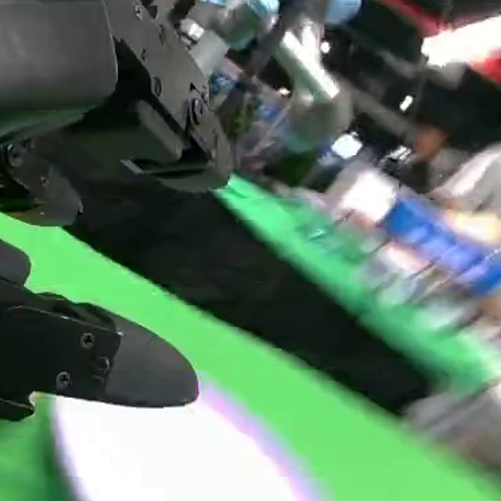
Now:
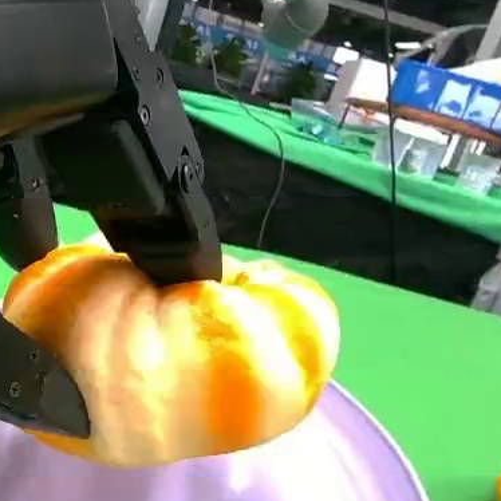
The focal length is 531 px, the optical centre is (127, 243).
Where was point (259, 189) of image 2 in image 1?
[252, 273]
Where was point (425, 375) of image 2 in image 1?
[359, 483]
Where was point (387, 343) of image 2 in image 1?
[336, 449]
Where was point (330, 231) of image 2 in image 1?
[301, 325]
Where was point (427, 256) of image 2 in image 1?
[377, 370]
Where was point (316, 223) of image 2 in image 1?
[292, 315]
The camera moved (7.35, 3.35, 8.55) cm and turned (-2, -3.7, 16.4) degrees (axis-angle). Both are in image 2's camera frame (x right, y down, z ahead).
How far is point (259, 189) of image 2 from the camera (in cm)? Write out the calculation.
Match in image 1: (252, 273)
Lens distortion: small
Without the rotation = (252, 273) rotated by (2, 3.7, -16.4) degrees = (289, 213)
Parallax in x = 289 - 259 = 30 px
Pixels from centre = 289 - 127 = 162 px
Depth = (focal length · move right - pixels from centre · move ahead) / parallax = (531 · 7.35 - 162 · 8.55) / 30 = (3902.85 - 1385.1) / 30 = 2517.75 / 30 = 83.9 cm
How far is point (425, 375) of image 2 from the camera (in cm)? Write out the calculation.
Match in image 1: (359, 483)
Lens distortion: too large to triangulate
Depth ≈ 35.0 cm
